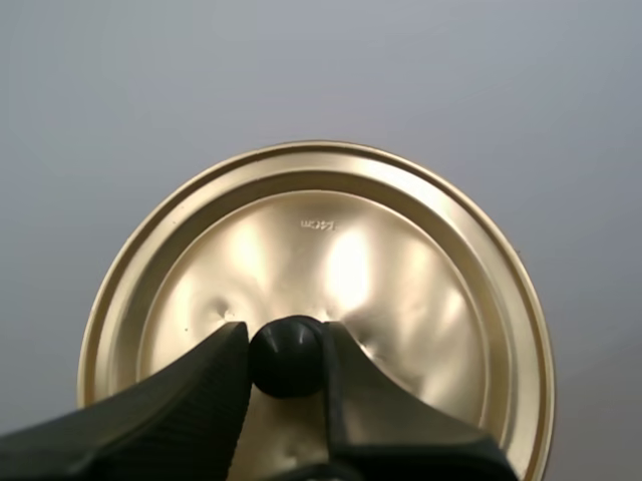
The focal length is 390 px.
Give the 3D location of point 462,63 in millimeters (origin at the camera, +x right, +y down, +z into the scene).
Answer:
(117, -154, 338)

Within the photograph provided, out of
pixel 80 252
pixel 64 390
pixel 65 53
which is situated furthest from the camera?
pixel 64 390

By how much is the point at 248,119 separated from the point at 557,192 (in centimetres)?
29.8

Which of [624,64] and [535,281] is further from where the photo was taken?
[535,281]

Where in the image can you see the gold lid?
(321,251)

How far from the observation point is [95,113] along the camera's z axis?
0.346m

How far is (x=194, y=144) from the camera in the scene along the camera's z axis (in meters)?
0.362

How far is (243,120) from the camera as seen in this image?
1.167ft

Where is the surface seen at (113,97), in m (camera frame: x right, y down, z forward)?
(-0.189, -0.126, 0.342)

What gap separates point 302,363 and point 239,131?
11.23 inches

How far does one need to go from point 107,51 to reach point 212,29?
0.090 m

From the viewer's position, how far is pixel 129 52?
32.8cm

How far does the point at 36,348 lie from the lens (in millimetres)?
425

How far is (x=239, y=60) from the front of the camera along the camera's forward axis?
33.7 cm

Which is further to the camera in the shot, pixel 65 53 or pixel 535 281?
pixel 535 281

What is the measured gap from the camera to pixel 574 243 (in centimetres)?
38.4

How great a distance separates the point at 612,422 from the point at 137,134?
0.608 meters

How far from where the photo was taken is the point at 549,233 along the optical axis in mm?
381
